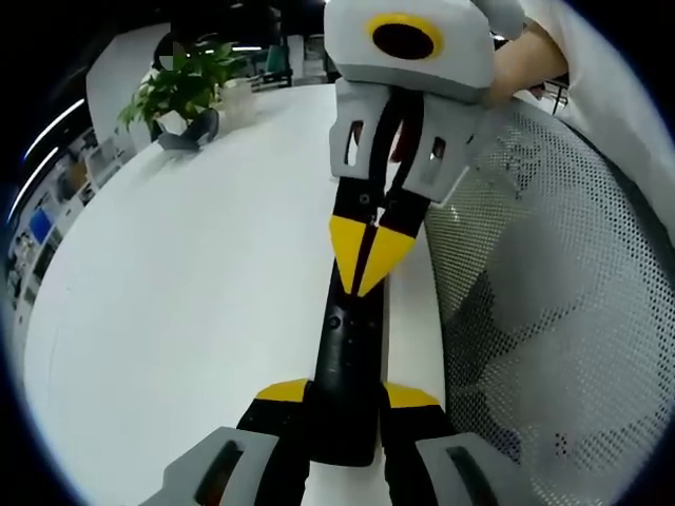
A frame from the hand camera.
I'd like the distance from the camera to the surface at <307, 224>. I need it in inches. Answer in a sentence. The camera is separated from the surface at <307, 224> by 8.5 inches.
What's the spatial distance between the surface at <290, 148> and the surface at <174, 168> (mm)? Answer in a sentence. Measured point to point, the surface at <290, 148> and the surface at <174, 168> are 288 millimetres apart.
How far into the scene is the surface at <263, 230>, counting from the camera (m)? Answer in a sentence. Along the camera's viewing axis, the surface at <263, 230> is 0.210 metres out.
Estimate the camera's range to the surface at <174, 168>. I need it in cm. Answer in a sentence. From where the picture was taken, the surface at <174, 168> is about 34.2 centimetres away.
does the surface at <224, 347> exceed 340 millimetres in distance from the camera No
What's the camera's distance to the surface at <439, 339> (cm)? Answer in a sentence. In camera coordinates, the surface at <439, 339> has a depth of 14.6 centimetres.
